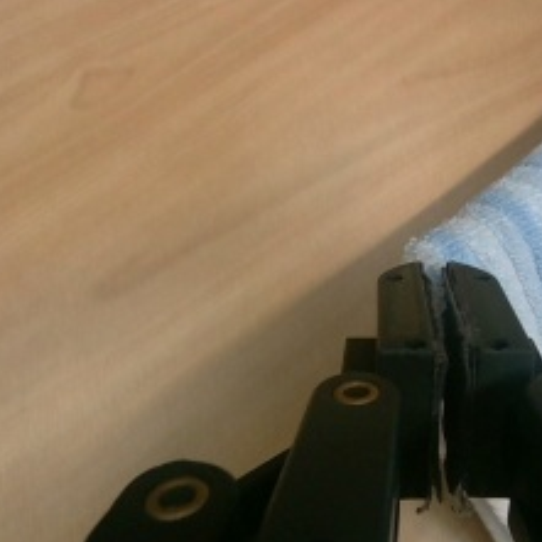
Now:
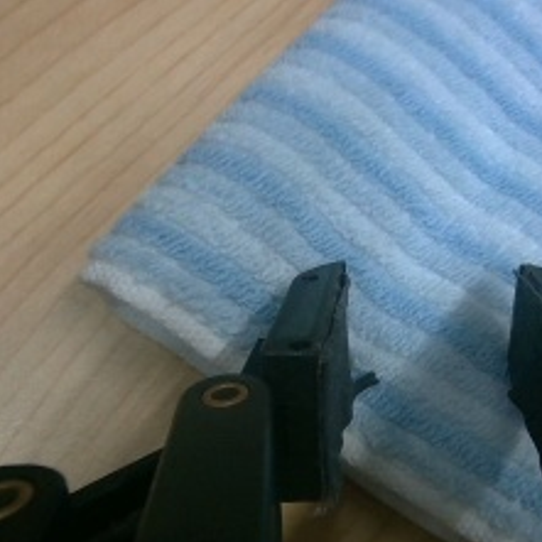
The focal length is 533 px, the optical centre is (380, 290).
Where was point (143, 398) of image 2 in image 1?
out of view
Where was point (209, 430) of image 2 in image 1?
on the gripper
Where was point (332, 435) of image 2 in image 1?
on the gripper
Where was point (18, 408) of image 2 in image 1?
out of view
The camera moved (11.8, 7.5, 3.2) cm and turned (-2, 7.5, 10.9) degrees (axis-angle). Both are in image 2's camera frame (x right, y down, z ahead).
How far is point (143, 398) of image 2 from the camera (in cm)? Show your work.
Same point in image 1: out of view, so can't triangulate
Depth ≈ 10.7 cm
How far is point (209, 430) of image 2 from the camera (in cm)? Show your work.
Same point in image 1: it moves with the camera, so can't triangulate
Depth ≈ 6.4 cm
